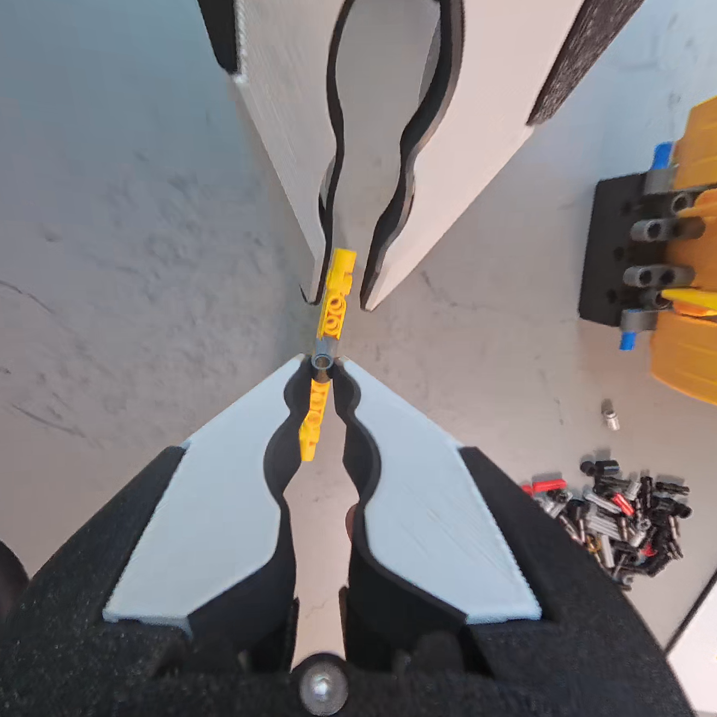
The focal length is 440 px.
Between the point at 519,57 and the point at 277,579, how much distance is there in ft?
0.354

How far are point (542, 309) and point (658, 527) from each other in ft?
0.471

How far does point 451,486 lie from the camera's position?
0.085m

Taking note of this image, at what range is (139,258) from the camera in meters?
0.182

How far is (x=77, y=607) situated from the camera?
58 millimetres

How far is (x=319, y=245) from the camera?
12.2cm

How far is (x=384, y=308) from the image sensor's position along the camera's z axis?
7.90 inches

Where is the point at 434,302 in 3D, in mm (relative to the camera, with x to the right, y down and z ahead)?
(33, -23, 203)

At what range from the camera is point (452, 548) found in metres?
0.071

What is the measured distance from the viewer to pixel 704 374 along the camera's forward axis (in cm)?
15.2

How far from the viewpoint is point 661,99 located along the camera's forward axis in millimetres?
194

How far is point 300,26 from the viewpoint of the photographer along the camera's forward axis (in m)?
0.090

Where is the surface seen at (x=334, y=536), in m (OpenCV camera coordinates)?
(-0.014, 0.098, 0.227)

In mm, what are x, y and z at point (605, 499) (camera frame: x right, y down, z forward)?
(130, 77, 236)

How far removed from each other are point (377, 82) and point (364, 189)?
0.036m
